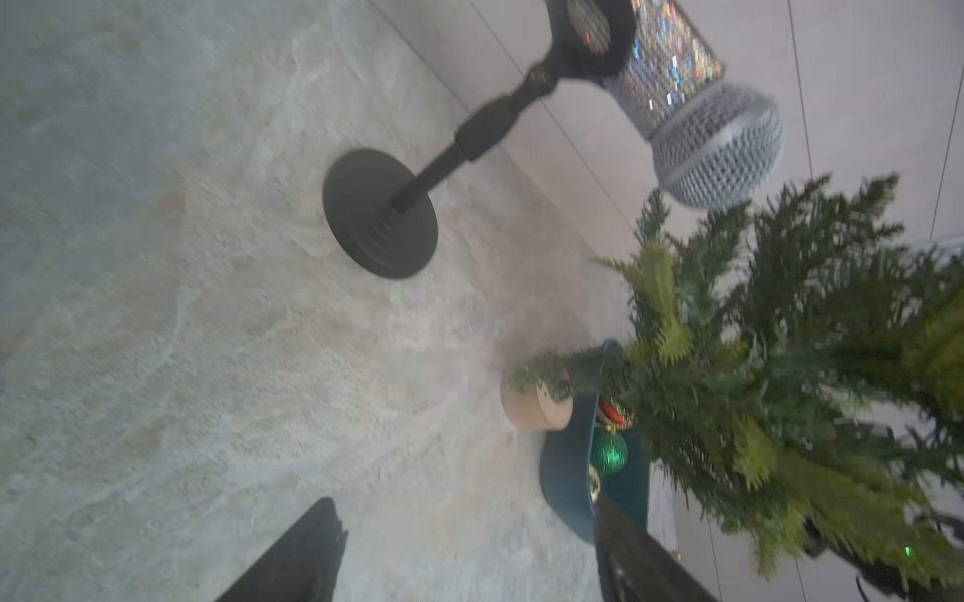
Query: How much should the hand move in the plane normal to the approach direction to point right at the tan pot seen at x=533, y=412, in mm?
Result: right by 67 millimeters, down by 159 millimeters
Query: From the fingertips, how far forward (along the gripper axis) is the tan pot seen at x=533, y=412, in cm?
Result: roughly 20.9 centimeters
